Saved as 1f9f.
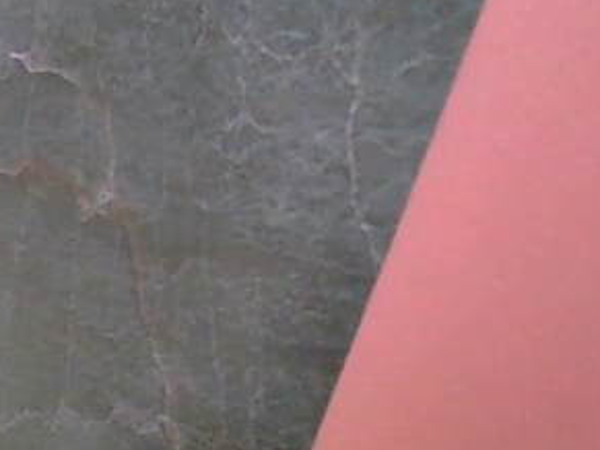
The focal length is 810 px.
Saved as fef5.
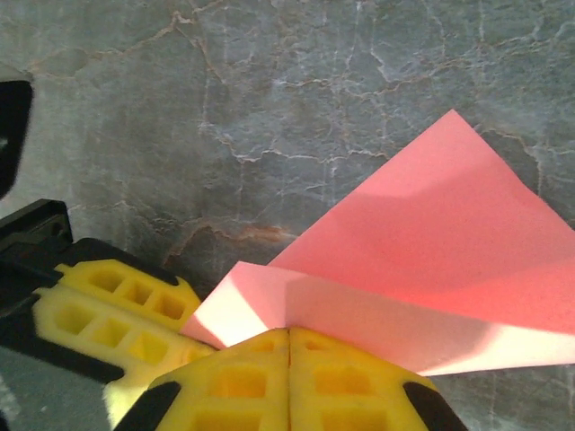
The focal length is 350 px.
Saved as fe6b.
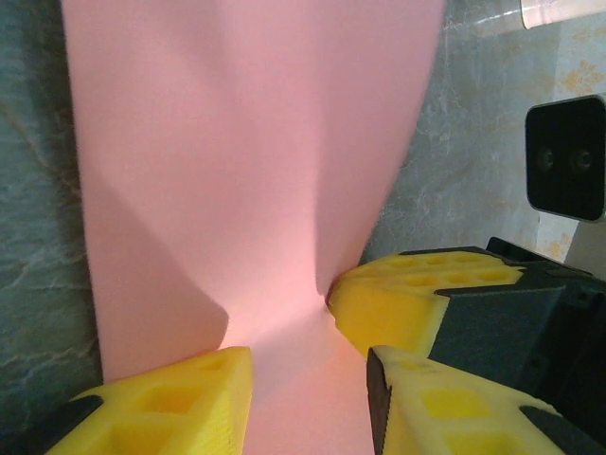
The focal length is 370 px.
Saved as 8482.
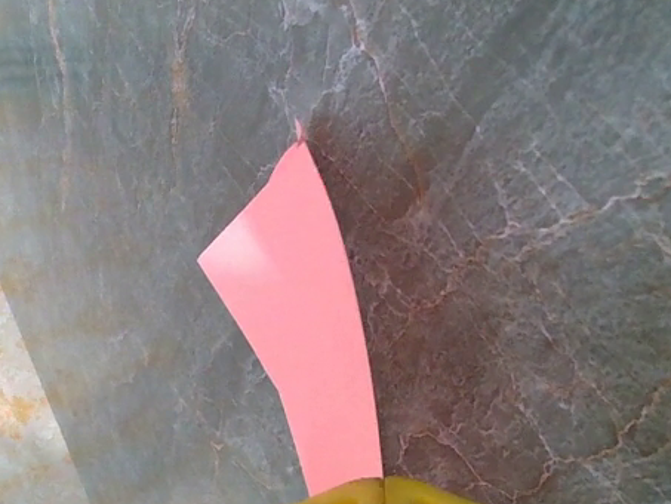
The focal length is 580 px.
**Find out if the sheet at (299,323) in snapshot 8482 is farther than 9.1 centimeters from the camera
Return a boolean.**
true

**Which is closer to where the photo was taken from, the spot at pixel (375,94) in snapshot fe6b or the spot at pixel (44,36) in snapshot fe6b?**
Closer: the spot at pixel (44,36) in snapshot fe6b

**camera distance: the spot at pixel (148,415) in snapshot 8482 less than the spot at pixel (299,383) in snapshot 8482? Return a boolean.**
false

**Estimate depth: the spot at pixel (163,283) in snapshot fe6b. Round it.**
8 centimeters from the camera.

